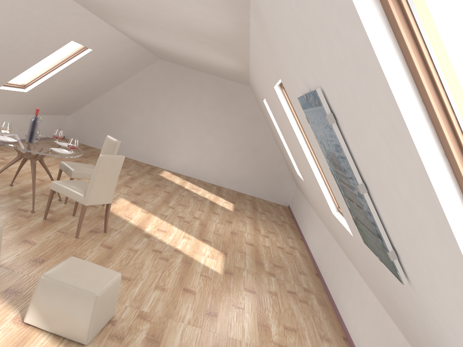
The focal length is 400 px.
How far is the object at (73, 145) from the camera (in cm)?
514.5
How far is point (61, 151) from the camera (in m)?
4.96
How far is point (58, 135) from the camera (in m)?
5.43
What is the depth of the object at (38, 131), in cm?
509.7
